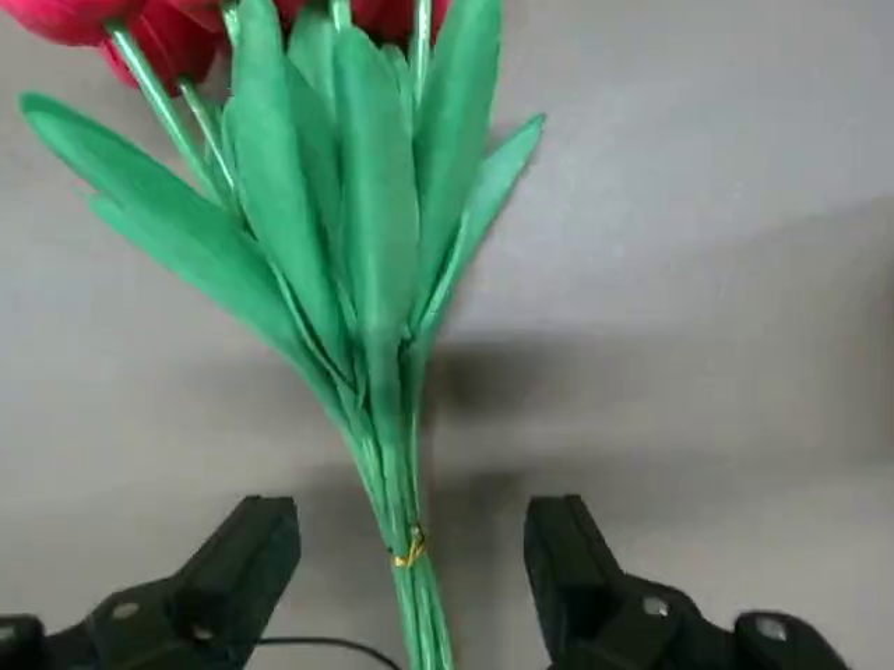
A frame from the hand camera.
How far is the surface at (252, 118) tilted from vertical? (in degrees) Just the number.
54
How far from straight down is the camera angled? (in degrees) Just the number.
7
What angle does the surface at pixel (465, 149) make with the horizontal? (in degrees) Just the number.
65
